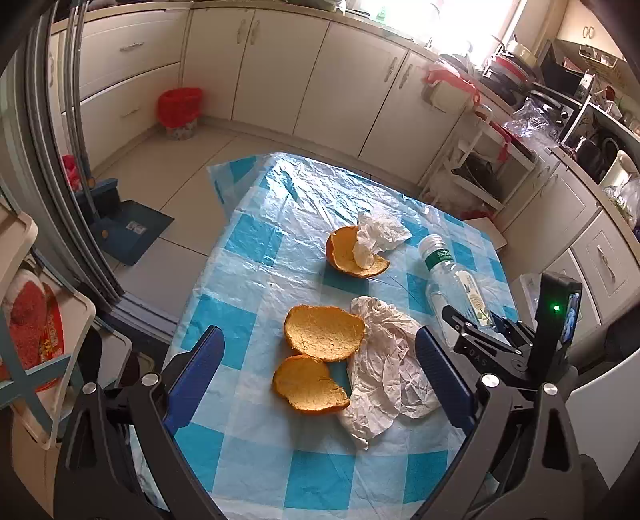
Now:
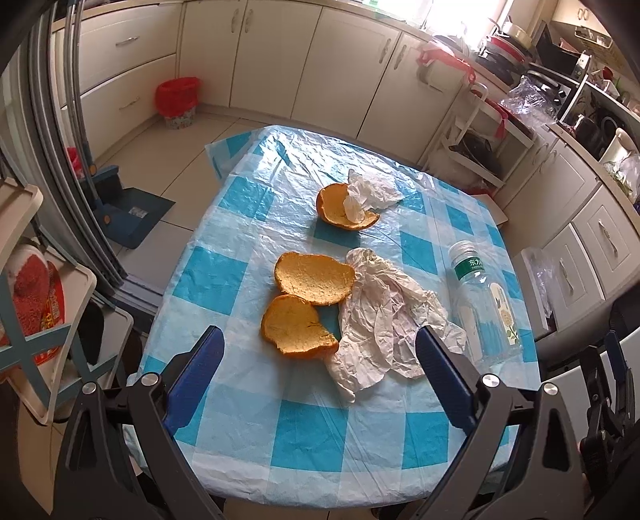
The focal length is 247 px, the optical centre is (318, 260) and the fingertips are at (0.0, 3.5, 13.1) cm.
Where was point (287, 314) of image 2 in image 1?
[298, 371]
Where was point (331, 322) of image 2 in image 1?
[340, 375]
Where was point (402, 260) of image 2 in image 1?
[408, 305]
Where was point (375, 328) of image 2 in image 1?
[383, 378]
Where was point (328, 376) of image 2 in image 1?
[340, 428]
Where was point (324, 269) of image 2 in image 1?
[334, 321]
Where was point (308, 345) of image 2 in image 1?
[319, 400]
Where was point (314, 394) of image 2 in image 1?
[324, 444]
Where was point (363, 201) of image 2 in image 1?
[372, 245]
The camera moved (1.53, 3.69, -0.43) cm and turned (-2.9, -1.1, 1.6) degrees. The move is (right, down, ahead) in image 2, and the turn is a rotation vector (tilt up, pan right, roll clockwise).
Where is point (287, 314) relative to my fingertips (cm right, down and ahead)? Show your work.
In image 1: (298, 371)
Lens distortion: too large to triangulate
Depth ~ 19.5 cm
Right of the camera = (x - centre x) * depth / focal length = (287 - 318) * 19.5 / 247 = -2.4 cm
Down from the camera = (y - centre y) * depth / focal length = (314 - 260) * 19.5 / 247 = 4.3 cm
From the fingertips = (right, down, depth) - fingertips = (-2.4, 4.3, 19.5) - (0.0, 3.5, 13.1) = (-2.4, 0.8, 6.4) cm
Is that point where the fingertips would close? no
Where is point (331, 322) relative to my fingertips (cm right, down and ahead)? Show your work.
In image 1: (340, 375)
Lens distortion: too large to triangulate
Depth ~ 21.5 cm
Right of the camera ~ 1.2 cm
Down from the camera ~ 5.6 cm
From the fingertips = (right, down, depth) - fingertips = (1.2, 5.6, 21.5) - (0.0, 3.5, 13.1) = (1.2, 2.1, 8.4) cm
Is that point where the fingertips would close? no
